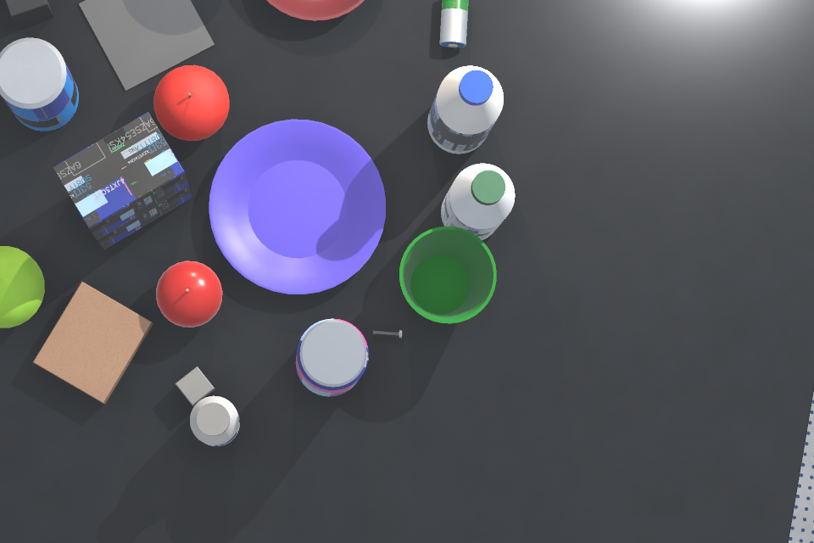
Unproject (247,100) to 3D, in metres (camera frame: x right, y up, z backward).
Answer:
(-0.156, 0.167, -1.942)

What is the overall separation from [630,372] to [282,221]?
1.210 feet

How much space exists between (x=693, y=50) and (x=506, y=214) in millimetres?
297

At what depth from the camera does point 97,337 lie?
188.4cm

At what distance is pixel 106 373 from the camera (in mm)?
1881

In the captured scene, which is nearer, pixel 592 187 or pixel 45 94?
pixel 45 94

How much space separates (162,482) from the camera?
6.222ft

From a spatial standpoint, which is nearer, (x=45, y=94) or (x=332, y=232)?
(x=45, y=94)

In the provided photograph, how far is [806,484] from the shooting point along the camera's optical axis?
8.837 feet

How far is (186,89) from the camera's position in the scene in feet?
6.142

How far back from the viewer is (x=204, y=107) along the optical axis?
6.148 ft

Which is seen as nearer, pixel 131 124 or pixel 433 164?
pixel 131 124

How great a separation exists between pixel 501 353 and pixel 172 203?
0.349 meters

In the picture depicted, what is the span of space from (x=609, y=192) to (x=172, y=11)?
46.3cm

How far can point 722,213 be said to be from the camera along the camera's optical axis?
1960mm

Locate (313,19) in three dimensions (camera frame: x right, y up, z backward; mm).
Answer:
(-91, 244, -1924)

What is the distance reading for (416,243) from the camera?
6.063 ft
